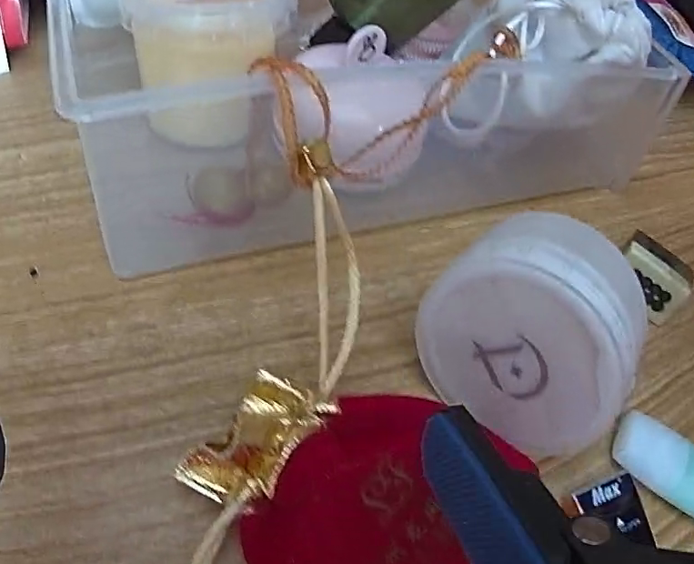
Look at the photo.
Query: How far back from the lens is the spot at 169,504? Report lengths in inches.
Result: 5.3 in
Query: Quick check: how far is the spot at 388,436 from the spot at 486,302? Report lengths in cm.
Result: 4.2 cm
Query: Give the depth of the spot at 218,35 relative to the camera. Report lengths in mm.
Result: 170 mm
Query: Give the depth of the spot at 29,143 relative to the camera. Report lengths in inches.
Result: 8.0 in
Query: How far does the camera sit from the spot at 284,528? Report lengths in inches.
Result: 4.9 in
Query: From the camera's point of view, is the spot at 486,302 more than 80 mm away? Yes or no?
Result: yes
